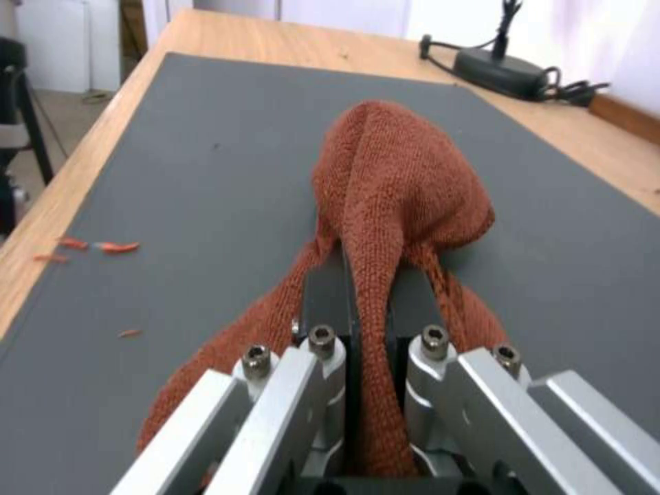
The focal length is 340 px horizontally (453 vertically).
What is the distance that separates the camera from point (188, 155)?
0.738ft

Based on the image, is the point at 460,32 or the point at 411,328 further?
the point at 460,32

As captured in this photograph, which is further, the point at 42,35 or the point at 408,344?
the point at 42,35

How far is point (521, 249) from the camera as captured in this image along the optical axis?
0.672 feet

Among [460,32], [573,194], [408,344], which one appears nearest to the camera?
[408,344]

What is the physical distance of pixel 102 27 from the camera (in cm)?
235.1

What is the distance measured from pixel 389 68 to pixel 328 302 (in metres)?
0.470

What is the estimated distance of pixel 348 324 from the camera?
3.65 inches

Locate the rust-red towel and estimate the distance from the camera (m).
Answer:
[392, 180], 0.124 m

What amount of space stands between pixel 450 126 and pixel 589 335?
8.95 inches

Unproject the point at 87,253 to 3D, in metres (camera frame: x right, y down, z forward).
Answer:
(-0.109, 0.002, 0.149)

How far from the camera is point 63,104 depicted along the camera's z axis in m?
2.151

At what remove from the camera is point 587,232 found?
23.4 cm

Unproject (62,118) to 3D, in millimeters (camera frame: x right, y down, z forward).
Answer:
(-1623, -592, 2007)

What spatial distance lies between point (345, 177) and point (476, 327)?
6.8 cm

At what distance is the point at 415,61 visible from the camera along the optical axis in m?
0.572

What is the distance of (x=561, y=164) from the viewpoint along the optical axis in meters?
0.321

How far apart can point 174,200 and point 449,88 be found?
409 millimetres
